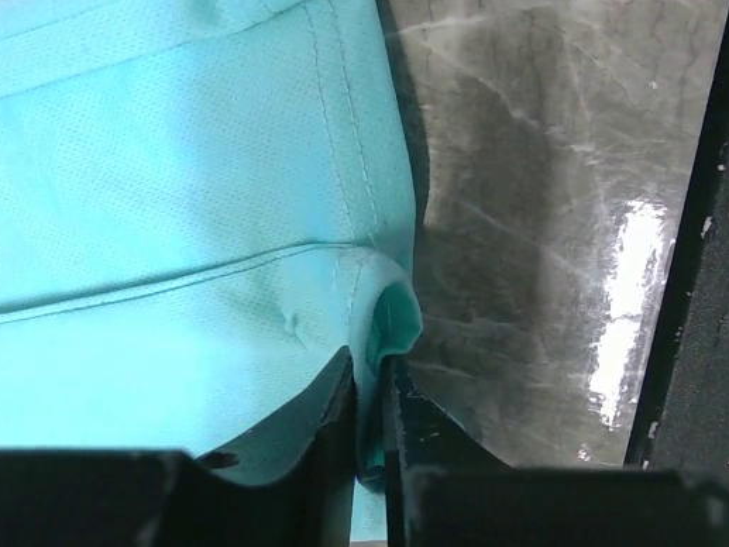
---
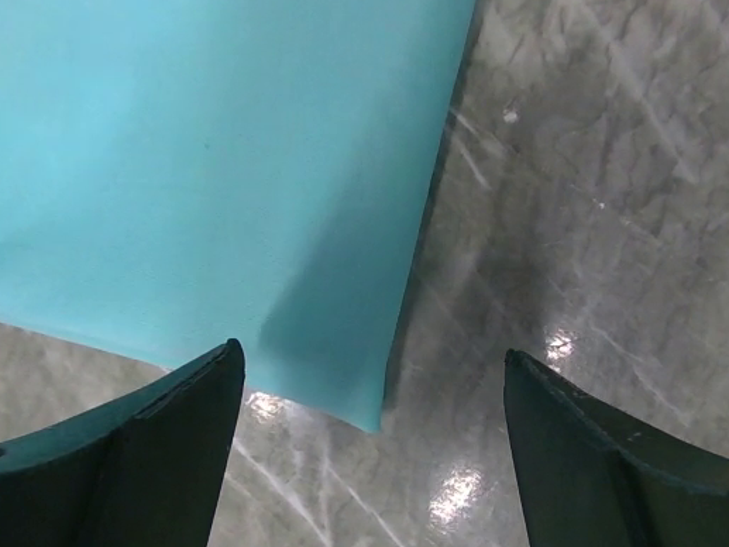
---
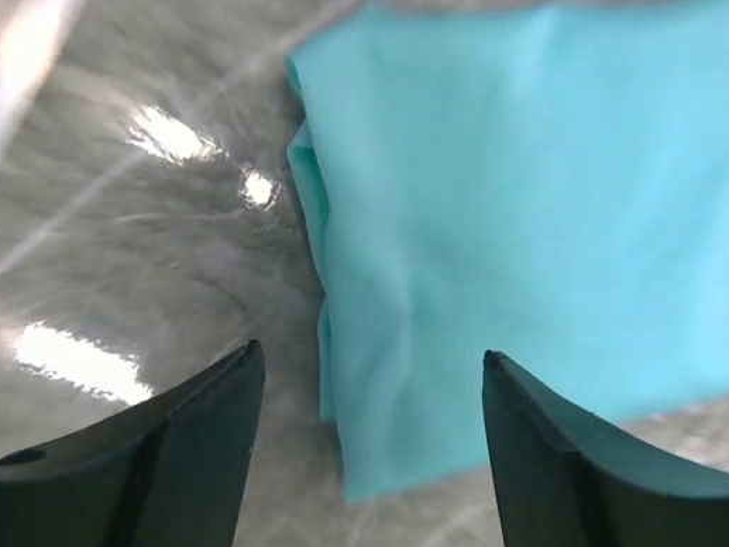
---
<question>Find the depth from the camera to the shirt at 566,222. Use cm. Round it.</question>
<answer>24 centimetres</answer>
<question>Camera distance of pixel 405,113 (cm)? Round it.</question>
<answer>22 centimetres</answer>
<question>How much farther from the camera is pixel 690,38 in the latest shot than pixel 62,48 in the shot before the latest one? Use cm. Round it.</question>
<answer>5 centimetres</answer>
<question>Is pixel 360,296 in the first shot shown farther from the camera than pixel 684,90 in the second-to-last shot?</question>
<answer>Nope</answer>
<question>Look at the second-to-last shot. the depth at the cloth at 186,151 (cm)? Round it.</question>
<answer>19 centimetres</answer>
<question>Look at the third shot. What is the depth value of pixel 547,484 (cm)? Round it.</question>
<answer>9 centimetres</answer>
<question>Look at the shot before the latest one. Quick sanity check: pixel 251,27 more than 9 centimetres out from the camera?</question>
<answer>Yep</answer>
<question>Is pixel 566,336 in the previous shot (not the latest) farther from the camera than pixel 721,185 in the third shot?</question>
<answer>Nope</answer>
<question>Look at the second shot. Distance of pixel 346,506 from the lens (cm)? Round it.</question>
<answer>20 centimetres</answer>
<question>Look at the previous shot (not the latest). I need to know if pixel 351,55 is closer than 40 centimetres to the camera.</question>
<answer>Yep</answer>
